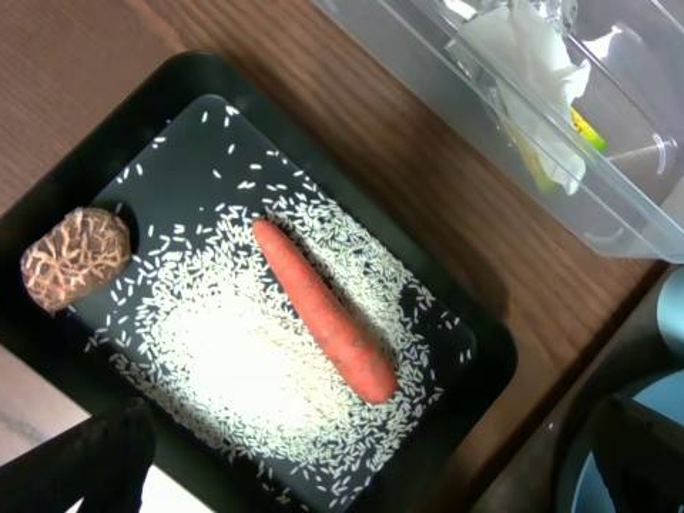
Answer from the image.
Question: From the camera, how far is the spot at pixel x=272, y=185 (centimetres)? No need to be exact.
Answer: 30

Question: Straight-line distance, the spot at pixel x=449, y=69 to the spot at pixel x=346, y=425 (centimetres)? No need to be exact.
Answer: 23

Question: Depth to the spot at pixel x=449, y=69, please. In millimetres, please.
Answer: 250

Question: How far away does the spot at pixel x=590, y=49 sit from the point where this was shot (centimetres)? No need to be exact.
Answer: 33

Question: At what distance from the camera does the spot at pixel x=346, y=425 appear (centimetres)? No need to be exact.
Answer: 30

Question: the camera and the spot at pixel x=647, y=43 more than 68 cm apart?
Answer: No.

